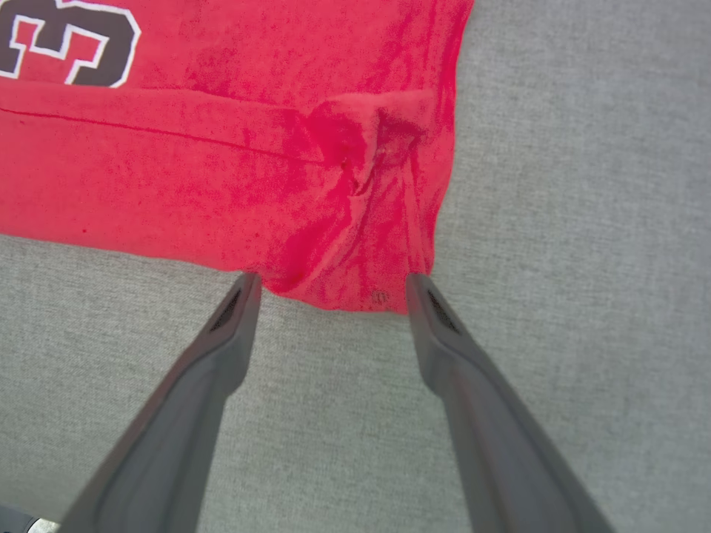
What distance is the spot at (115, 317) from the camera at? Answer: 149 millimetres.
Compute the depth of the spot at (423, 138) in camera coordinates. Answer: About 144 millimetres from the camera.
Give an estimate of the distance between the spot at (93, 394) and the spot at (259, 416). Answer: approx 76 millimetres
In the actual world, the spot at (597, 79) is how far from the spot at (423, 138)? Answer: Somewhere around 84 millimetres.
